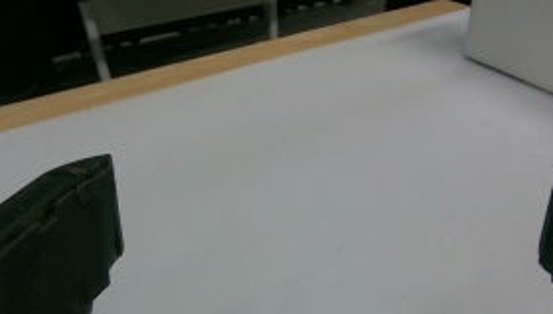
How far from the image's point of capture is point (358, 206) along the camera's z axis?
0.288m

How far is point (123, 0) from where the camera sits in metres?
1.617

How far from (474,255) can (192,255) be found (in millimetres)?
168

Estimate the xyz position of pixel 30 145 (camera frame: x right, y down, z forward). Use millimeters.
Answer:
(-203, -10, 361)

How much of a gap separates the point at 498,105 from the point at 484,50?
3.47 inches

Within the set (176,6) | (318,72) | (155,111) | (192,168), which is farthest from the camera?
(176,6)

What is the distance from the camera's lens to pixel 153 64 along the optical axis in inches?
79.18

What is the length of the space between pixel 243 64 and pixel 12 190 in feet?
0.957

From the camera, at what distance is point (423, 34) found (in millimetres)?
539

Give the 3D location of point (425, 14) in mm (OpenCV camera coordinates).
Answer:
(228, -217, 647)

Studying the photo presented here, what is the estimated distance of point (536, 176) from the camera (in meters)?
0.307

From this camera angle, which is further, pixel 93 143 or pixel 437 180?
pixel 93 143

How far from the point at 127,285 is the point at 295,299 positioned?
0.094m

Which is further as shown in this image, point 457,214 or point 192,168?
point 192,168

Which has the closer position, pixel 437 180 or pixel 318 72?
pixel 437 180

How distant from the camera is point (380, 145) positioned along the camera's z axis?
34.5 centimetres

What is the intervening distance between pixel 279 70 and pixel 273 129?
118 mm

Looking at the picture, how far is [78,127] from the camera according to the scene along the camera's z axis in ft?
1.253

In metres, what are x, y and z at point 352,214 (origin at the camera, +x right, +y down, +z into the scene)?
(0.050, 0.038, 0.282)

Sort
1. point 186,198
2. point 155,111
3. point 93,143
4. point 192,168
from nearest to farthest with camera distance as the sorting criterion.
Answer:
1. point 186,198
2. point 192,168
3. point 93,143
4. point 155,111

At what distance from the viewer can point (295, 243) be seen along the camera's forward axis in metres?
0.263

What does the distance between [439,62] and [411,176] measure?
216 millimetres

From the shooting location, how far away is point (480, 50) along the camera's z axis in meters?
0.450
